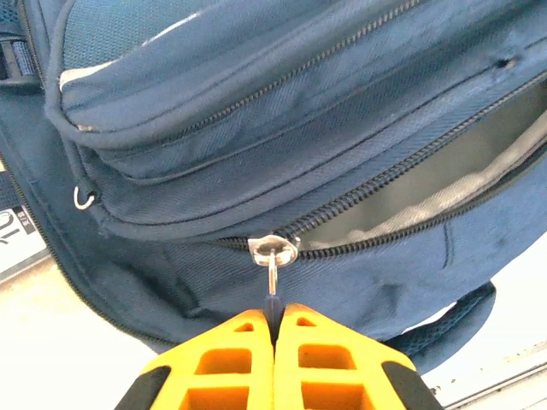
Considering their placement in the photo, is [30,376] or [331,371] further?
[30,376]

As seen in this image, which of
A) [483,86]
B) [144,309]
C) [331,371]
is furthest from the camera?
[144,309]

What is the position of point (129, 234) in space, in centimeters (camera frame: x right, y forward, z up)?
(-5.1, 12.1, -1.1)

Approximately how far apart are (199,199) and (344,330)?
6.3 cm

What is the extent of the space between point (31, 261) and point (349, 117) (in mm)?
212

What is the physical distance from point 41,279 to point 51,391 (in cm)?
6.6

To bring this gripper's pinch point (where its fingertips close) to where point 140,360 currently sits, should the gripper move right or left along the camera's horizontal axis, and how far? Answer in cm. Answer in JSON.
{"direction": "left", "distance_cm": 8.3}

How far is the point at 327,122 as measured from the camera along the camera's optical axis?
0.356 feet

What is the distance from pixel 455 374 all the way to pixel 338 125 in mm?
247

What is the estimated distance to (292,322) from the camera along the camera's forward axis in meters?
0.08

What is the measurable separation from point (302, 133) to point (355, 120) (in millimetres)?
17

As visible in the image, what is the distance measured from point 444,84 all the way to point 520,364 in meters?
0.28

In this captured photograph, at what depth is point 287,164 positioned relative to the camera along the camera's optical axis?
0.11 m

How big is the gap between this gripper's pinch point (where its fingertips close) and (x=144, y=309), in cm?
7.6

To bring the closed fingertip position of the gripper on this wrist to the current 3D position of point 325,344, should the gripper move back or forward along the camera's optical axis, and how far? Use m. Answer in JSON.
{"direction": "back", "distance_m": 0.022}

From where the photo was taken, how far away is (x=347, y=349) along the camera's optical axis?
6.9 centimetres

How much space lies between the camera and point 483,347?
10.42 inches

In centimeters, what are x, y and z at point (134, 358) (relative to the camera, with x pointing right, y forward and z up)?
(-8.6, 20.9, -9.8)

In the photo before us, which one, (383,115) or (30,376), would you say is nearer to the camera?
(383,115)

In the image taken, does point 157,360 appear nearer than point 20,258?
Yes

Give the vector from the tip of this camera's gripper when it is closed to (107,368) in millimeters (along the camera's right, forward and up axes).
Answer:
(-102, 111, -69)

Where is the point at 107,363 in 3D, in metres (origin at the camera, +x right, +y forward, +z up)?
(-0.101, 0.205, -0.100)

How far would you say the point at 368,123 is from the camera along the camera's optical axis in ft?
0.35

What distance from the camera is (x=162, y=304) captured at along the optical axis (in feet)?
0.47

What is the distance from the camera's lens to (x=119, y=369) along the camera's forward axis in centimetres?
20.6

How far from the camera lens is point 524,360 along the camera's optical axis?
270 millimetres

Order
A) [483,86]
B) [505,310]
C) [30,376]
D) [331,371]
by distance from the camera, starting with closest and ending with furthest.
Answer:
[331,371], [483,86], [30,376], [505,310]
